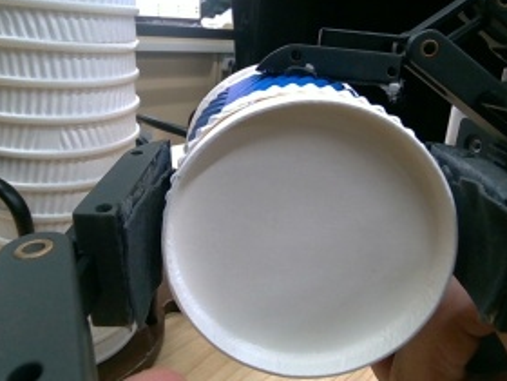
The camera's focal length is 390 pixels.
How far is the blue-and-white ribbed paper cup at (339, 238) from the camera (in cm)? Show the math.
Real span ≈ 6.0 cm
Edge pixels: (173, 184), (450, 275)
Span in pixels = √((450 − 173)² + (275 − 184)²) = 292 px
Distance from the camera = focal length × real span ÷ span in pixels = 390 × 6.0 ÷ 292 = 8.0 cm
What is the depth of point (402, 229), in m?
0.083
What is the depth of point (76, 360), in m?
0.048
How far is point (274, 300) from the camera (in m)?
0.085
